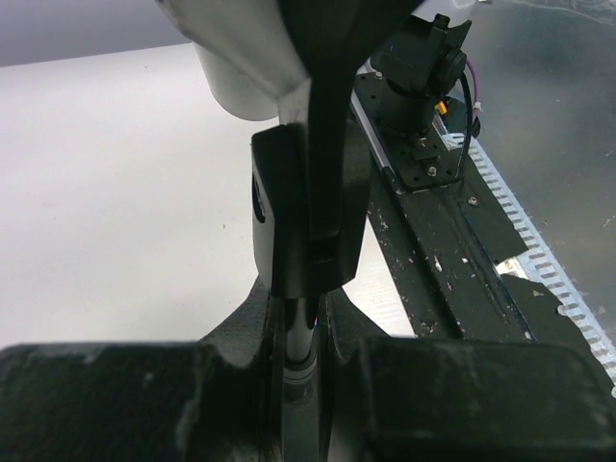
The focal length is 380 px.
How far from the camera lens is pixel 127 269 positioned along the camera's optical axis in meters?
0.363

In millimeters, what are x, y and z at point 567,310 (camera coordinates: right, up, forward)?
(241, -72, 348)

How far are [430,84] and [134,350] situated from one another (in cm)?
38.7

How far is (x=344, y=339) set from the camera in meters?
0.081

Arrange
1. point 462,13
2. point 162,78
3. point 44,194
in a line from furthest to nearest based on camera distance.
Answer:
1. point 162,78
2. point 44,194
3. point 462,13

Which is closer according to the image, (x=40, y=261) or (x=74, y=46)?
(x=40, y=261)

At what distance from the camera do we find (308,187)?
73mm

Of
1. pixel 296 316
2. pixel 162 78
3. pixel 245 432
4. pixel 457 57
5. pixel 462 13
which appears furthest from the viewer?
pixel 162 78

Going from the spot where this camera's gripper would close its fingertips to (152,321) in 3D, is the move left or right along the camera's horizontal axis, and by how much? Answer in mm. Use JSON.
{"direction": "left", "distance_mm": 136}

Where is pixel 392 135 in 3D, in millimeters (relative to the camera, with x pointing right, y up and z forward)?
(99, 117, 451)

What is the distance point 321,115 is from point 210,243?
1.087 ft

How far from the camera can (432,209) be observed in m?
0.406

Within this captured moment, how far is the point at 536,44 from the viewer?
1.857 feet

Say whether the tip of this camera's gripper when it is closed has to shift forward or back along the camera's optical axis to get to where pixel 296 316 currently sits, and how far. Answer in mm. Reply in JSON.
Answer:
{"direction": "back", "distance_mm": 44}

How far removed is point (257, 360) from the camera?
2.60 inches

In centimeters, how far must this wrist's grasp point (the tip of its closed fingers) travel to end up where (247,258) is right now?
23.0

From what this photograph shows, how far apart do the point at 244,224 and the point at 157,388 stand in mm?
366

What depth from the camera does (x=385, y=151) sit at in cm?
44.5

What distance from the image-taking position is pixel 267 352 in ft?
0.257

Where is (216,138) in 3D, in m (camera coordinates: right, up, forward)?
(-0.112, 0.115, 0.456)

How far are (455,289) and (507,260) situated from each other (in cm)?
6.5

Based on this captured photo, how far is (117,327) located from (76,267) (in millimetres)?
81

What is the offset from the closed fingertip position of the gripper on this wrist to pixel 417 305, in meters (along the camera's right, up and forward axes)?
(0.106, -0.051, 0.210)

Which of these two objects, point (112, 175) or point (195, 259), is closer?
point (195, 259)

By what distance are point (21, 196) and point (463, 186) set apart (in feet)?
1.587

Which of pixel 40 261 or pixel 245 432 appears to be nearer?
pixel 245 432

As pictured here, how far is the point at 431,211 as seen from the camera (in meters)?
0.405
